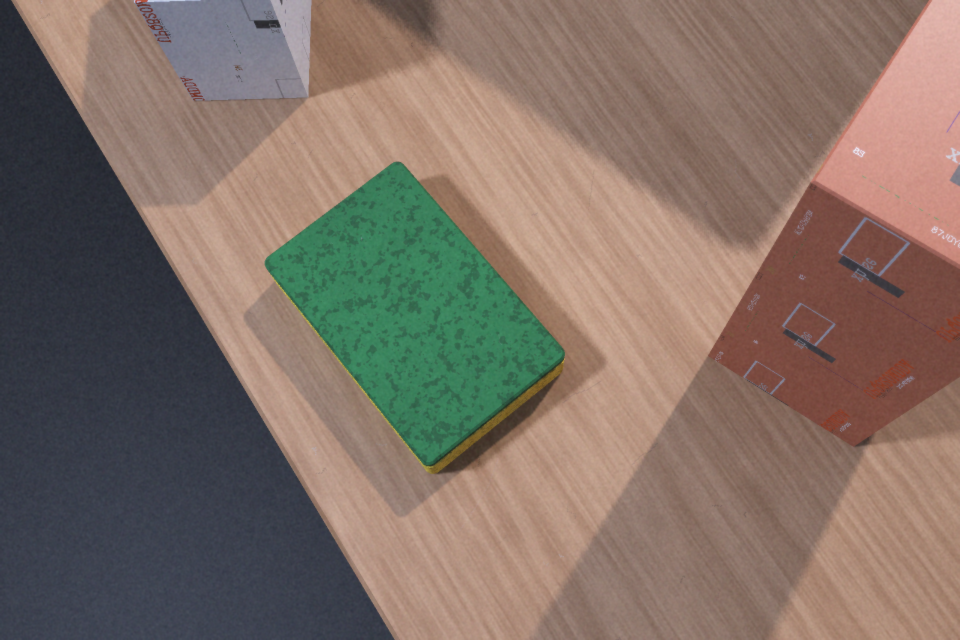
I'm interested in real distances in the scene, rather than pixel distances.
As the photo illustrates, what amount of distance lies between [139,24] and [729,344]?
1.031ft

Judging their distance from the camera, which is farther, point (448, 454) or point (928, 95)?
point (448, 454)

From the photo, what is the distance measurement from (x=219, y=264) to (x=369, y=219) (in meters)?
0.076

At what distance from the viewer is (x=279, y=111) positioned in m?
0.541

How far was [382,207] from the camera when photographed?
498 millimetres

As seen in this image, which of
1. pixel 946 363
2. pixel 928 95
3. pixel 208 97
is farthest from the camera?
pixel 208 97

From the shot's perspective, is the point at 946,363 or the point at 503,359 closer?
the point at 946,363

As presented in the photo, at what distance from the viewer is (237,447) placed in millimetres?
1372

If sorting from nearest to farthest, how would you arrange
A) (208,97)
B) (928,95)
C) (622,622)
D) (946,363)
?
1. (928,95)
2. (946,363)
3. (622,622)
4. (208,97)

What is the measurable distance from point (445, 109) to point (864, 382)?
0.748 ft

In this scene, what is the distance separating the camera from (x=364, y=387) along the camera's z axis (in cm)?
47.6

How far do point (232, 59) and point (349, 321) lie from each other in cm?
12.7

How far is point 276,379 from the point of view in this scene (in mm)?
506

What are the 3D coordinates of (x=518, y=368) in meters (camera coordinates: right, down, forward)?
(0.016, 0.020, 0.476)

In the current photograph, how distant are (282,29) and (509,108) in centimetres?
11.1

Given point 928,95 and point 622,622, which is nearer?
point 928,95

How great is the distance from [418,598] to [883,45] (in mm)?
325

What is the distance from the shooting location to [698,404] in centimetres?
49.6

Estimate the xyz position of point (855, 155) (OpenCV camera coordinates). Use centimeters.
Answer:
(10.2, -4.5, 32.0)

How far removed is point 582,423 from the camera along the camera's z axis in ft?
1.625

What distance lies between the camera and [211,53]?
0.502 meters

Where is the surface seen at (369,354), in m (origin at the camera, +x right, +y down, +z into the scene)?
(-0.045, 0.014, 0.480)

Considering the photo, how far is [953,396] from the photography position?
49.2 centimetres
